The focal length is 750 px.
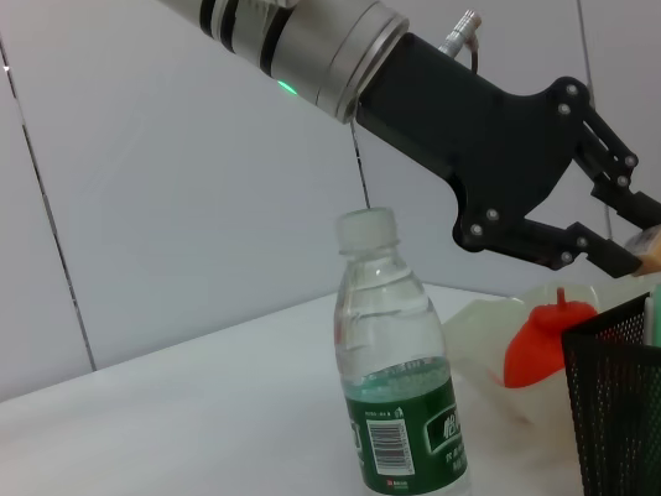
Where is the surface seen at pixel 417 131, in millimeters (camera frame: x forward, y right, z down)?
(344, 40, -53)

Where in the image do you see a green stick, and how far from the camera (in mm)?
(660, 314), 373 mm

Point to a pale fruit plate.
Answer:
(477, 338)

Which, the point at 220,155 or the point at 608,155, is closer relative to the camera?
the point at 608,155

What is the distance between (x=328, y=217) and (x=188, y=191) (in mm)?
194

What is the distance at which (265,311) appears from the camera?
97.5 centimetres

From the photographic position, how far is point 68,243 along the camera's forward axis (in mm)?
862

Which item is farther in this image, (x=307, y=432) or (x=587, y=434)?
(x=307, y=432)

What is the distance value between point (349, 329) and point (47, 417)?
0.469 m

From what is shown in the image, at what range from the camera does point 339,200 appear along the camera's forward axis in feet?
3.309

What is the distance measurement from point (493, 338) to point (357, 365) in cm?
22.6

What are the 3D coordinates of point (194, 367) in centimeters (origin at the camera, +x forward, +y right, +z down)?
(80.5, -14.7, 13.0)

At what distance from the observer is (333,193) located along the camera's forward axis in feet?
3.291

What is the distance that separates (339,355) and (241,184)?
0.573 m

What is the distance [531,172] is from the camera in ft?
1.144

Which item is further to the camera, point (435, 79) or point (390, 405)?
point (390, 405)

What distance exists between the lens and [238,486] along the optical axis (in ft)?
1.671

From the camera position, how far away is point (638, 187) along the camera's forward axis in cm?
64.3

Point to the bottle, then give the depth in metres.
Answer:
(396, 426), 0.388 metres

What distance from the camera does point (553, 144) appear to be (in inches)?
13.74
